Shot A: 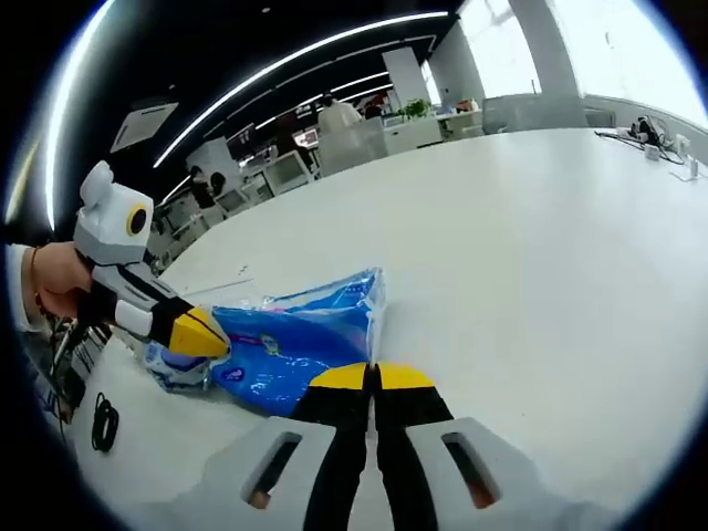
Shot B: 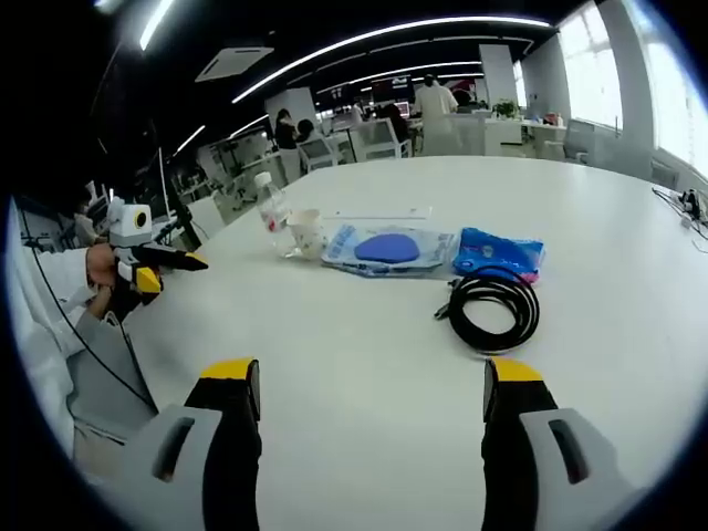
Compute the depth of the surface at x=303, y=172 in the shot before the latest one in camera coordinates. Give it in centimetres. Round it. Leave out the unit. 231
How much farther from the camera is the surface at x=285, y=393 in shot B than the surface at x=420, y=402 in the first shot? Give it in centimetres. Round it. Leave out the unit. 14
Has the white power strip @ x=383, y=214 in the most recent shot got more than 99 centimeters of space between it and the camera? No.
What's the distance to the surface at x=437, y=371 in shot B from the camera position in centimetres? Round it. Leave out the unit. 21
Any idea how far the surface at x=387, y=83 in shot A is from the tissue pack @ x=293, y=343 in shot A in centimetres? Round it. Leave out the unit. 595
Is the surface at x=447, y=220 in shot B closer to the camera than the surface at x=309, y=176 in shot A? Yes.
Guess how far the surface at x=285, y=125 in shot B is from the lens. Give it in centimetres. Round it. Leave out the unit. 312
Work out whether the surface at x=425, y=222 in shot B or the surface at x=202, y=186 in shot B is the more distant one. surface at x=202, y=186 in shot B
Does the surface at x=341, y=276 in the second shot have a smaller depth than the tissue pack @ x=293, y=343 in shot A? No.
